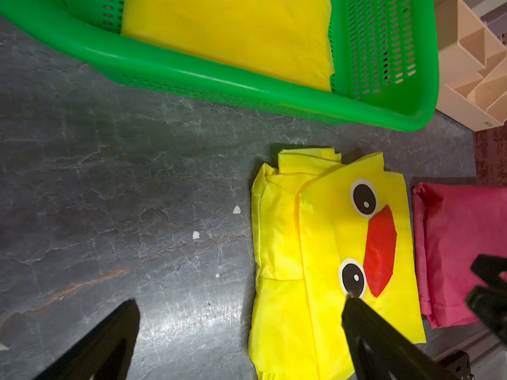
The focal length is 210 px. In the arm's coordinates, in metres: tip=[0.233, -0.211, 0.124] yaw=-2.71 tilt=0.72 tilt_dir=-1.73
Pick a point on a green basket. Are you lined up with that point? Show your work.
Green basket: pixel (381, 33)
Spot straight below the gripper: (186, 258)
Gap right in the image: about 0.223 m
Gap up in the image: about 0.250 m
Image right, in the arm's axes = (cos(yaw), sin(yaw)) = (cos(-2.71), sin(-2.71)) = (-0.908, -0.418)
Image up, in the arm's axes = (-sin(yaw), cos(yaw)) = (0.418, -0.908)
Move = gap right * image right + gap up * image up = 0.223 * (-0.908, -0.418) + 0.250 * (0.418, -0.908) = (-0.098, -0.320) m
Goal = tip + move = (0.233, -0.211) + (-0.098, -0.320) = (0.135, -0.531) m
Distance to move = sqrt((-0.098)^2 + (-0.320)^2) = 0.335 m
Lined up (within 0.02 m)? 0.335 >= 0.02, so no
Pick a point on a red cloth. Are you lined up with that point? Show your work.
Red cloth: pixel (462, 220)
Spot straight below the gripper: (186, 258)
Gap right in the image: about 0.437 m
Gap up in the image: about 0.028 m
Image right, in the arm's axes = (cos(yaw), sin(yaw)) = (cos(-2.71), sin(-2.71)) = (-0.908, -0.418)
Image up, in the arm's axes = (-sin(yaw), cos(yaw)) = (0.418, -0.908)
Move = gap right * image right + gap up * image up = 0.437 * (-0.908, -0.418) + 0.028 * (0.418, -0.908) = (-0.385, -0.208) m
Goal = tip + move = (0.233, -0.211) + (-0.385, -0.208) = (-0.152, -0.419) m
Distance to move = sqrt((-0.385)^2 + (-0.208)^2) = 0.438 m
Lined up (within 0.02 m)? 0.438 >= 0.02, so no
